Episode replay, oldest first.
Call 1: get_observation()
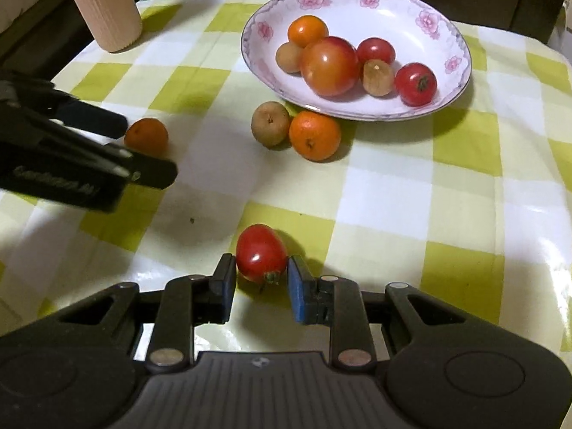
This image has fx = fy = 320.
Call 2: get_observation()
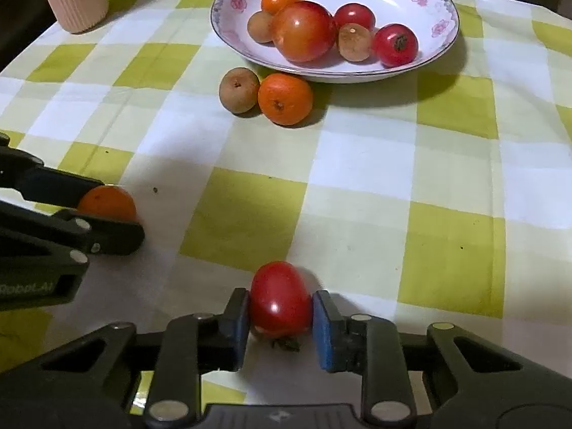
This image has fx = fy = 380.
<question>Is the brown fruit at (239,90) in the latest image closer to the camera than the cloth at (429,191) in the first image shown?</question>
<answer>No.</answer>
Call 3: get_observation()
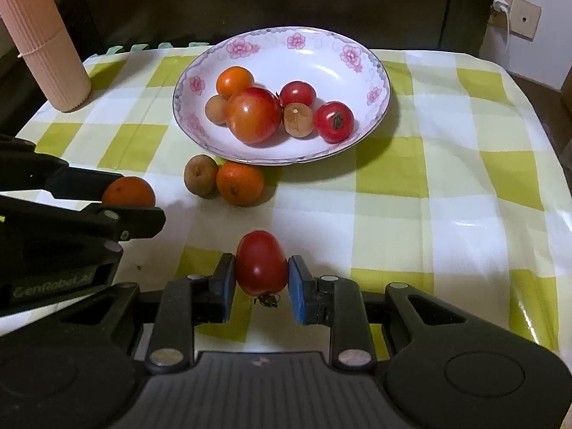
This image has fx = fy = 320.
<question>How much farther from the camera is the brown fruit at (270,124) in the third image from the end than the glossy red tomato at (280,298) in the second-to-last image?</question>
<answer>6.5 centimetres.</answer>
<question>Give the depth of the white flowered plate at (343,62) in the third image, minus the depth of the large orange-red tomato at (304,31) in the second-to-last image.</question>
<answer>6.4 centimetres.</answer>
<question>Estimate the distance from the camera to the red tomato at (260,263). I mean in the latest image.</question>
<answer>13.8 centimetres.</answer>
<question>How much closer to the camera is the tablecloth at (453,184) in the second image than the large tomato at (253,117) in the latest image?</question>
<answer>3.2 centimetres.</answer>
